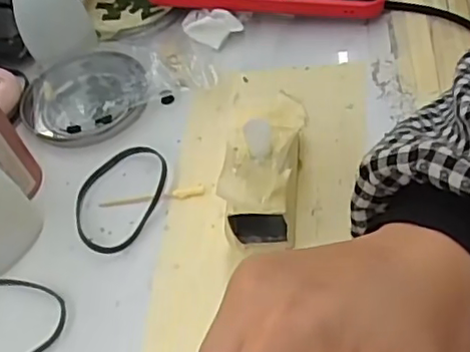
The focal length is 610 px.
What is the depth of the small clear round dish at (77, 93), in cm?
39.7
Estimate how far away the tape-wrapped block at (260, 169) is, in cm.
32.6
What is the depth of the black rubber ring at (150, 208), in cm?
34.4
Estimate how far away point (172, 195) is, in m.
0.342
